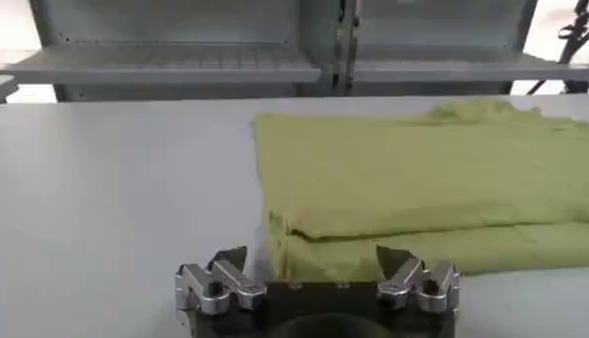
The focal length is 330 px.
In camera coordinates, the shirt at [421, 174] has a depth of 34.5 centimeters.
Comparing the spot at pixel [19, 193] with the spot at pixel [551, 150], the nearer to the camera is the spot at pixel [19, 193].
The extra depth of the spot at pixel [400, 11] over the spot at pixel [80, 264] is 108.6 centimeters.
Of the pair the spot at pixel [166, 251] and the spot at pixel [304, 161], the one farther out is the spot at pixel [304, 161].
